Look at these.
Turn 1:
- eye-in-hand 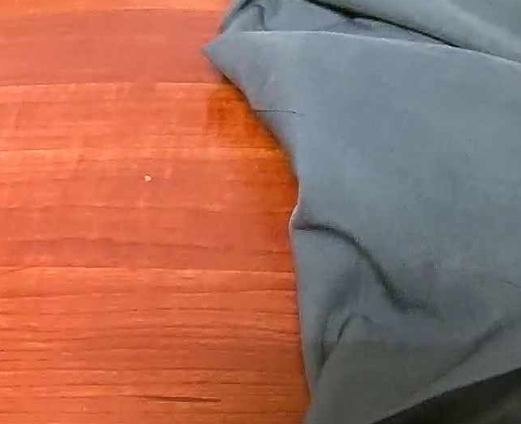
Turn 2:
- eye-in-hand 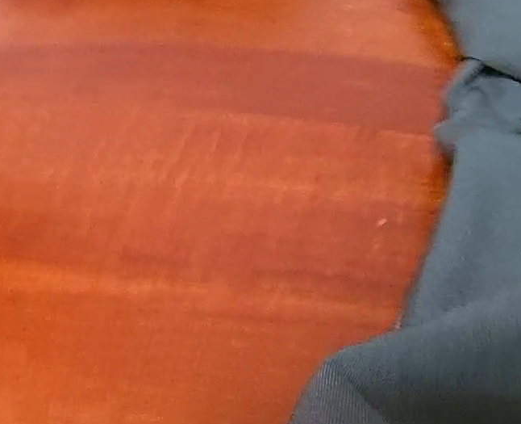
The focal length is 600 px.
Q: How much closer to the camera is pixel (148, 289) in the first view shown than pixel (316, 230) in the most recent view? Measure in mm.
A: 35 mm
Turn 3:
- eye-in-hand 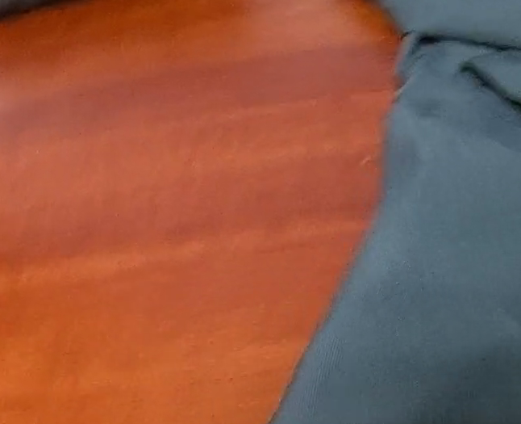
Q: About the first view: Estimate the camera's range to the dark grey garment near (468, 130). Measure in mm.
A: about 222 mm
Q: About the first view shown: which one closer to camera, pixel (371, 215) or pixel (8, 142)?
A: pixel (371, 215)
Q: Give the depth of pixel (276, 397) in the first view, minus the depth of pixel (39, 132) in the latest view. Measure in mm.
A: -190 mm
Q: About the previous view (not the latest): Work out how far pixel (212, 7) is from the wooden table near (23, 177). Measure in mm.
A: about 169 mm
